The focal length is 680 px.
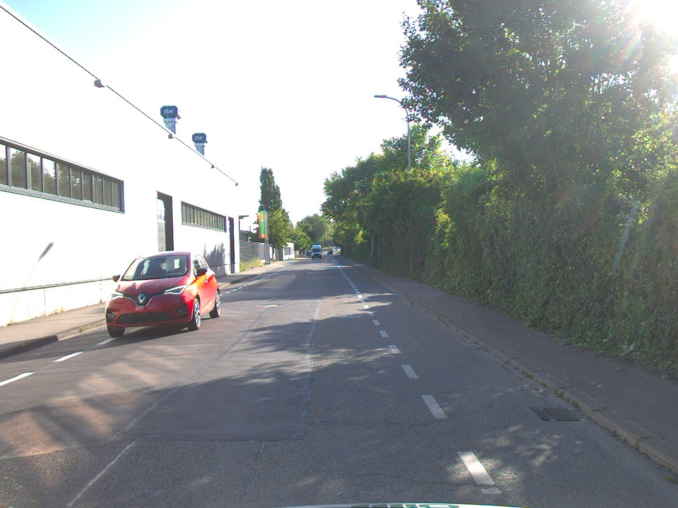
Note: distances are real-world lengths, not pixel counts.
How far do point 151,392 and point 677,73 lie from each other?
10.2 m

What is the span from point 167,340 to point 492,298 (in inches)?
351

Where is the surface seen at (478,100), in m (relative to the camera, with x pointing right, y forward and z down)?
(2.68, 13.02, -2.81)

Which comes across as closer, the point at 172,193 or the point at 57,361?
the point at 57,361

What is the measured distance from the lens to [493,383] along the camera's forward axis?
8.00 metres

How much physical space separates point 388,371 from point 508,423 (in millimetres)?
2686

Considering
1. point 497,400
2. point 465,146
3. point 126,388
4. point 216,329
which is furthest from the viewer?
point 216,329

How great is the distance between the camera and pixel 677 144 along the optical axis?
15.4 metres

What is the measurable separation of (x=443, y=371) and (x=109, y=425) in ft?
13.9

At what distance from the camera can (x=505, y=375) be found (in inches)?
335

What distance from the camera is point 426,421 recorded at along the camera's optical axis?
630 cm

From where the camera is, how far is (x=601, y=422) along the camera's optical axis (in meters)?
6.37

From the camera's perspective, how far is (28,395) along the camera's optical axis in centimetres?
809

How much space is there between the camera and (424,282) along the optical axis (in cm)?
2796

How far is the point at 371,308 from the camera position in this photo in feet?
59.7

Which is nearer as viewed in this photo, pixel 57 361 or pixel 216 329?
pixel 57 361

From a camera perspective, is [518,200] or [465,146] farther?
[518,200]

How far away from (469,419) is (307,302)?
1362cm

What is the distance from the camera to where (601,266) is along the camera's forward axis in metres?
10.6

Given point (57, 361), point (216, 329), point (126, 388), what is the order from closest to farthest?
point (126, 388) < point (57, 361) < point (216, 329)

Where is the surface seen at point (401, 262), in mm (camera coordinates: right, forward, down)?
(3544, 38966, 473)

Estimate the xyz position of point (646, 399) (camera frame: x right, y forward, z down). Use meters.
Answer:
(3.05, 6.68, 1.38)

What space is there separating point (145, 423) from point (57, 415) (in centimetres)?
116
